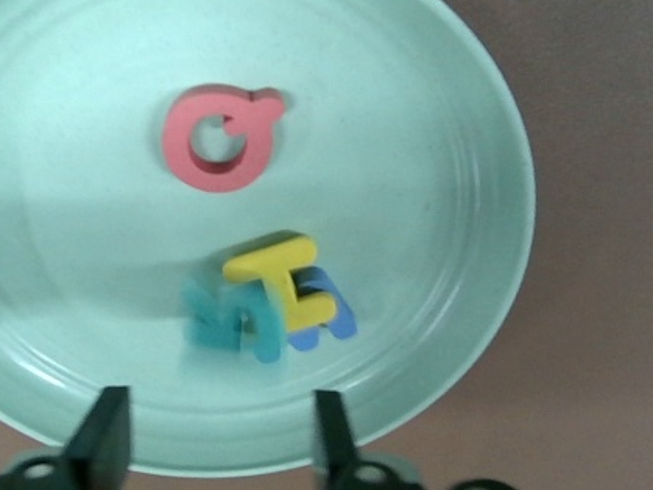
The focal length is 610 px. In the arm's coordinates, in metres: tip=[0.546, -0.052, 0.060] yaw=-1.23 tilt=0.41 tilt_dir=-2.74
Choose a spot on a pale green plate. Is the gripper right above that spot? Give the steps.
Pale green plate: at (33, 239)
Where the gripper would land: (225, 309)
Gap right in the picture: about -0.064 m
Gap up in the picture: about 0.028 m
Picture right, in the arm's axes = (cos(yaw), sin(yaw)) = (cos(-1.23), sin(-1.23)) = (0.334, -0.942)
Picture up, in the arm's axes = (-sin(yaw), cos(yaw)) = (0.942, 0.334)
Move = gap right * picture right + gap up * picture up = -0.064 * (0.334, -0.942) + 0.028 * (0.942, 0.334) = (0.005, 0.070) m
Goal = tip + move = (0.546, -0.052) + (0.005, 0.070) = (0.551, 0.018) m
Distance to move = sqrt(0.005^2 + 0.070^2) = 0.070 m
Lined up (within 0.02 m)? 0.070 >= 0.02, so no
